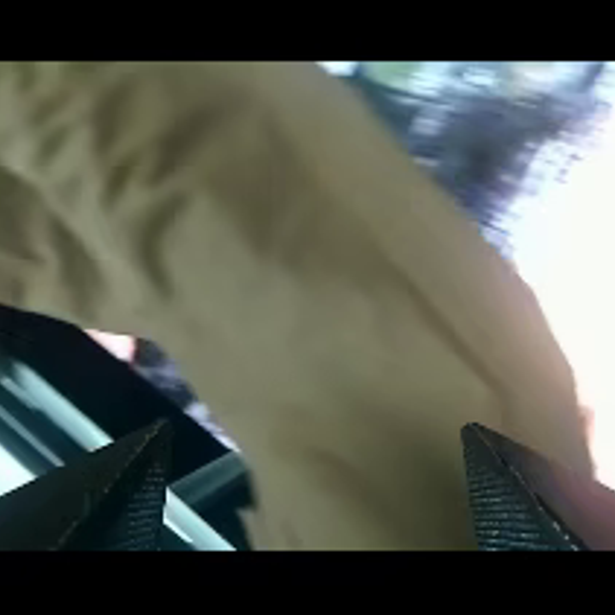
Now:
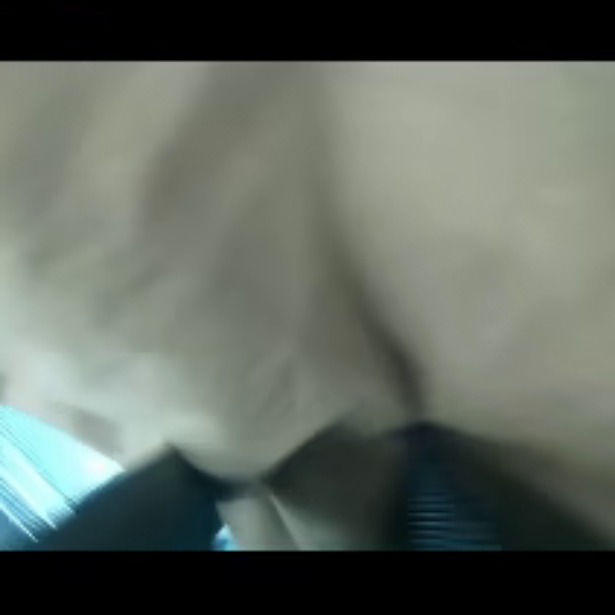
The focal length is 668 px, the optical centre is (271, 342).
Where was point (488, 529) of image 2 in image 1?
on the gripper
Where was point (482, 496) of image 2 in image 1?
on the gripper
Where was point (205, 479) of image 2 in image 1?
on the gripper
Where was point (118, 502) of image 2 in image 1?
on the gripper
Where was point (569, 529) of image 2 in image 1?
on the gripper
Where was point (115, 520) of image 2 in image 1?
on the gripper
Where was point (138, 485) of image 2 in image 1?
on the gripper
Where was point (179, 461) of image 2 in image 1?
on the gripper
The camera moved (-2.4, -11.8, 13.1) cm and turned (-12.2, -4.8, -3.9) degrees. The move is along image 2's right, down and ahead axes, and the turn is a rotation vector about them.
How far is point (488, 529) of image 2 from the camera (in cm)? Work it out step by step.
In image 1: it moves with the camera, so can't triangulate
Estimated depth ~ 11.1 cm
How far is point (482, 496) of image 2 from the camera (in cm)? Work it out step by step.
In image 1: it moves with the camera, so can't triangulate
Estimated depth ~ 12.0 cm
